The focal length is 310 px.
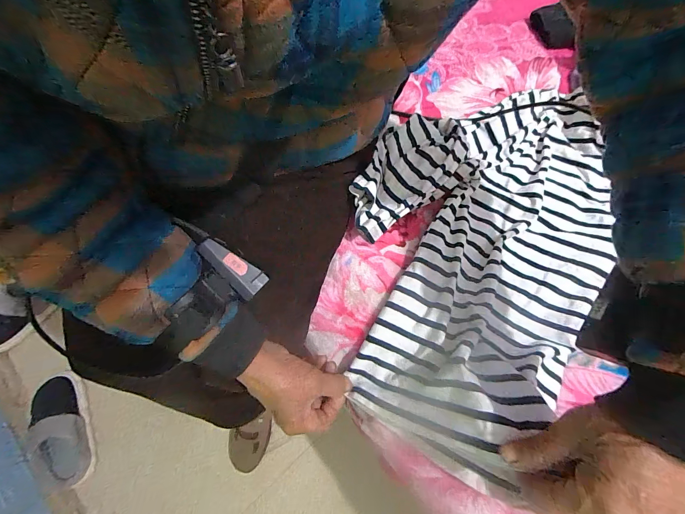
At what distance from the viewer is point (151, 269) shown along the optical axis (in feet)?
0.81

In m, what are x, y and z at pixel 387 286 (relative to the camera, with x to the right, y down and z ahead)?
(0.054, 0.035, 0.369)

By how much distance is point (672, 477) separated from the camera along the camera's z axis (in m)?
0.17

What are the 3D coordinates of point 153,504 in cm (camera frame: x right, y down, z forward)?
(-42.6, 55.9, 70.2)

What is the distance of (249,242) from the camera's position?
33.9 centimetres

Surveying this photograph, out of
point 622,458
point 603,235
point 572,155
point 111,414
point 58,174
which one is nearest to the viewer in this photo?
point 622,458

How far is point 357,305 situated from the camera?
368 millimetres

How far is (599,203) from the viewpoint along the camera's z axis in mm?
401

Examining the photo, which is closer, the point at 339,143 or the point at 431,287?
the point at 339,143

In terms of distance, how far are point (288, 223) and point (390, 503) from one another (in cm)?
74.9

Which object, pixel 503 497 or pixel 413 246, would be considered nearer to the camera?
pixel 503 497

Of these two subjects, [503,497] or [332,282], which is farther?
[332,282]

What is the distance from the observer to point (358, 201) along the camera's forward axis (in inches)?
14.63

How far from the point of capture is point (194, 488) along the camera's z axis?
740 millimetres

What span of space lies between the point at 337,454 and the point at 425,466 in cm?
49.6

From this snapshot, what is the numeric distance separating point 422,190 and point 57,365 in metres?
1.00

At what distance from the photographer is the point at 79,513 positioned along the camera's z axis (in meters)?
0.64

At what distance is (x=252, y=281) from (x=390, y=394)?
7.10 inches

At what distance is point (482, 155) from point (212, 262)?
1.214 ft

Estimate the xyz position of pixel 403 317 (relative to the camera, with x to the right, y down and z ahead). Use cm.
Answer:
(6.7, 6.6, 33.8)

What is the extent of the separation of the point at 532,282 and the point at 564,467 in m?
0.22

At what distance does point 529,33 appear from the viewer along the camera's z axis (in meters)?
0.55

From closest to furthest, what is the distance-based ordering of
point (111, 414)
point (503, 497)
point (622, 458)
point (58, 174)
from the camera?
point (622, 458) → point (58, 174) → point (503, 497) → point (111, 414)
